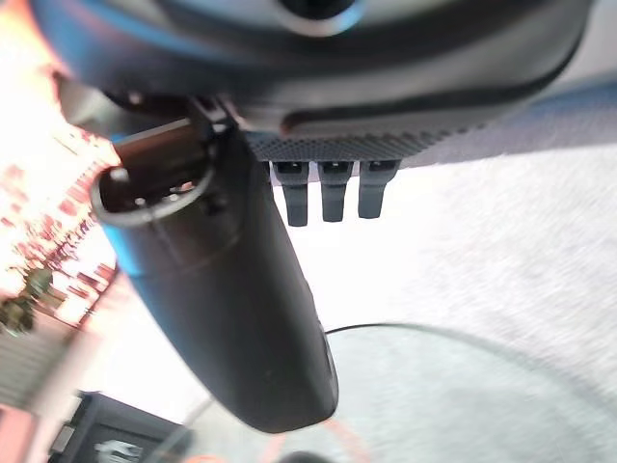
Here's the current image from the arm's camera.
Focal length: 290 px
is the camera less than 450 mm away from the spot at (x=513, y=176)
No
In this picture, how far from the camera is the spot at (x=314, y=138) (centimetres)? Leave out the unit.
6.6
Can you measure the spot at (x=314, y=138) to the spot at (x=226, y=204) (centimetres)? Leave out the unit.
2.4
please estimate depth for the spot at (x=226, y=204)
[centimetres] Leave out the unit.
6.2
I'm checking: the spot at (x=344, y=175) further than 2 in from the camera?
Yes
